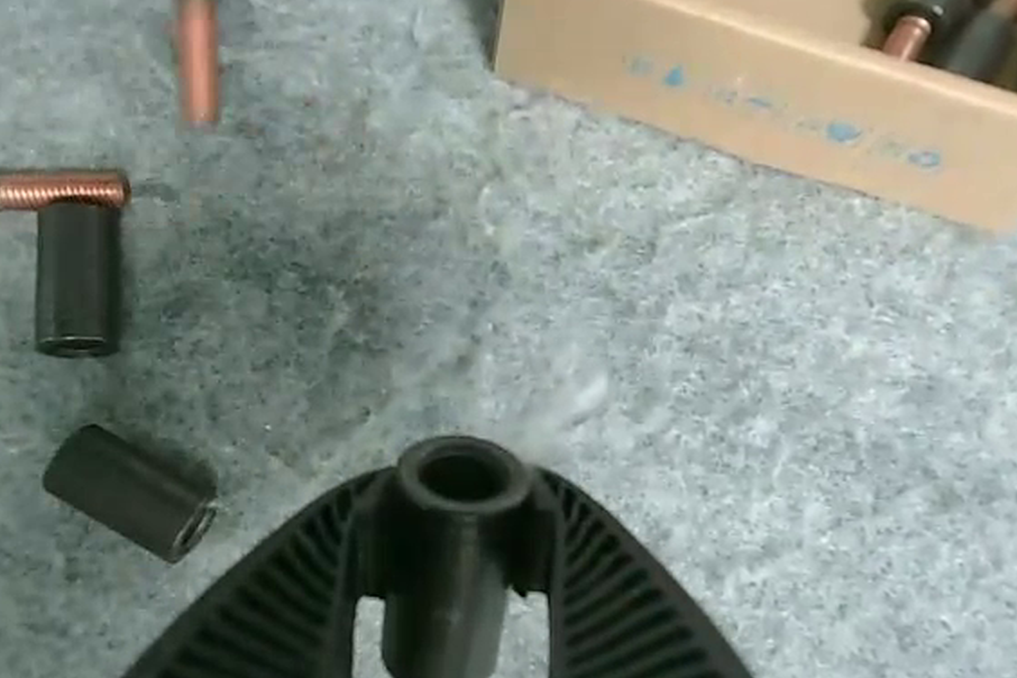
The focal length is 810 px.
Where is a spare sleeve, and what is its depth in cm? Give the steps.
Location: (130, 489)
Opposite edges: (55, 454), (206, 530)
Span in pixels = √((206 - 55)² + (530 - 454)²) = 169 px
Actual span ≈ 3.7 cm
Distance = focal length · actual span / span in pixels = 810 · 3.7 / 169 = 17.7 cm
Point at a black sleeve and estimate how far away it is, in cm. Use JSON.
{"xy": [448, 597], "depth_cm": 11.6}
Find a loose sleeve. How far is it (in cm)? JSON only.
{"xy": [80, 280], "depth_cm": 19.2}
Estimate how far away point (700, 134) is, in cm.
22.3
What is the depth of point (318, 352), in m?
0.20
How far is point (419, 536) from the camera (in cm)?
11.2
